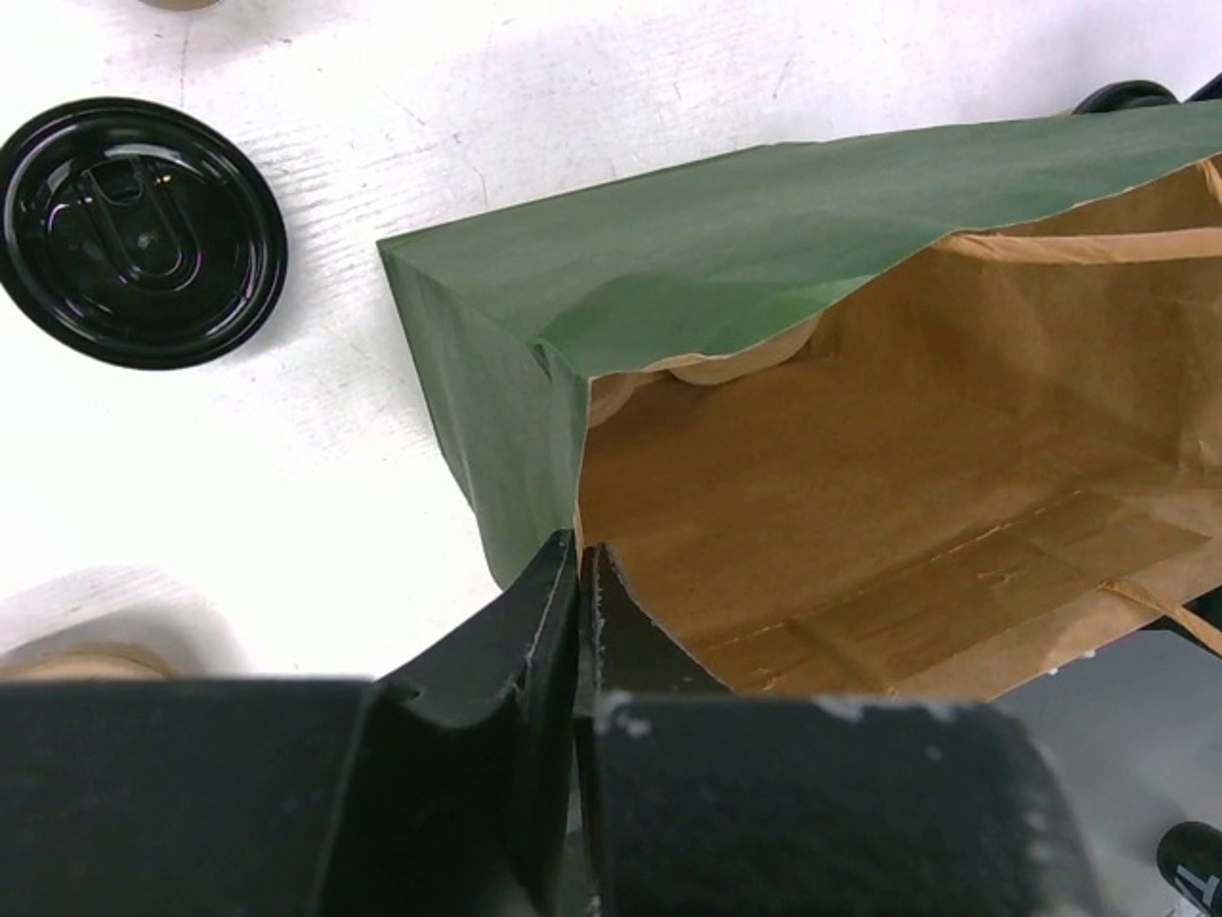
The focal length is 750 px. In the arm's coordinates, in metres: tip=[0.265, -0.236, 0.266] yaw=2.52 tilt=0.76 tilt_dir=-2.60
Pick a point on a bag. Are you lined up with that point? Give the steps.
Bag: at (875, 396)
Spot straight below the gripper: (533, 507)
Error right in the image: about 0.189 m
Error up in the image: about 0.011 m
Image right, in the arm's axes = (cos(yaw), sin(yaw)) = (cos(2.52), sin(2.52)) = (-0.813, 0.582)
Image up, in the arm's axes = (-sin(yaw), cos(yaw)) = (-0.582, -0.813)
Move = error right * image right + error up * image up = 0.189 * (-0.813, 0.582) + 0.011 * (-0.582, -0.813) = (-0.160, 0.101) m
New position = tip + move = (0.265, -0.236) + (-0.160, 0.101) = (0.105, -0.135) m
Length of the move = sqrt((-0.160)^2 + 0.101^2) = 0.189 m
Lined up (within 0.02 m)? 0.189 >= 0.02, so no
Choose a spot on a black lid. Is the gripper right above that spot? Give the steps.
Black lid: at (146, 247)
Spot straight below the gripper: (533, 507)
Error right in the image: about -0.106 m
Error up in the image: about 0.071 m
Image right, in the arm's axes = (cos(yaw), sin(yaw)) = (cos(2.52), sin(2.52)) = (-0.813, 0.582)
Image up, in the arm's axes = (-sin(yaw), cos(yaw)) = (-0.582, -0.813)
Move = error right * image right + error up * image up = -0.106 * (-0.813, 0.582) + 0.071 * (-0.582, -0.813) = (0.045, -0.119) m
New position = tip + move = (0.265, -0.236) + (0.045, -0.119) = (0.310, -0.355) m
Length of the move = sqrt(0.045^2 + (-0.119)^2) = 0.127 m
Lined up (within 0.02 m)? 0.127 >= 0.02, so no
